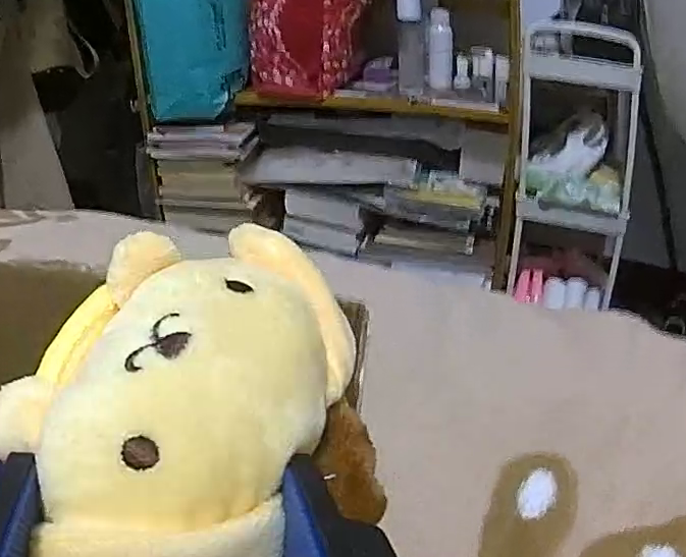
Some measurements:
- depth reading for point column 23, row 108: 1044 mm
- line length point column 23, row 108 to point column 534, row 220: 932 mm
- camera depth of point column 334, row 268: 500 mm
- farther object (point column 343, row 282 | point column 426, row 450): Point column 343, row 282
- distance from camera to point column 90, row 174: 1152 mm
